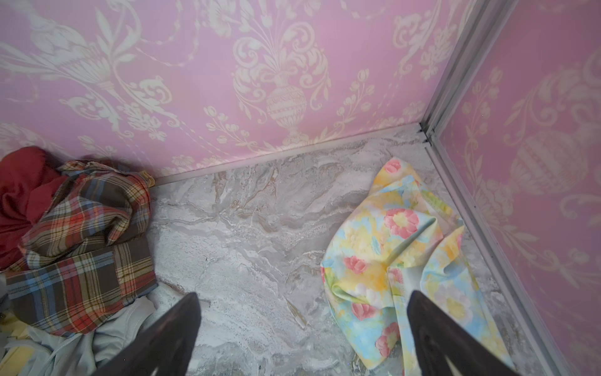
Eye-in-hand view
[INFO] fingertip distance (the cloth near (393, 252)): 26.4 centimetres
[INFO] fingertips to the pink flower near (401, 220): 24.5 centimetres
